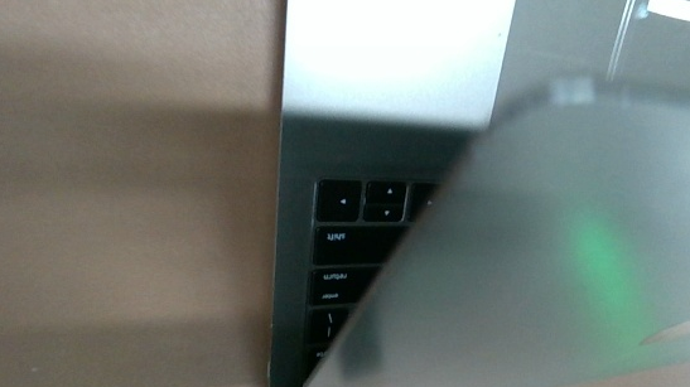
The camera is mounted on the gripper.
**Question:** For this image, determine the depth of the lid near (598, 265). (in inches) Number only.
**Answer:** 10.0

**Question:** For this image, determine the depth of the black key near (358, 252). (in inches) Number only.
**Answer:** 7.9

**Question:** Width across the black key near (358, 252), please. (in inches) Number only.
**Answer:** 0.6

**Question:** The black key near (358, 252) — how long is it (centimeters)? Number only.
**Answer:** 3.4

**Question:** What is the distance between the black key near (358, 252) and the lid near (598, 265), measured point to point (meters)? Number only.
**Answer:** 0.132

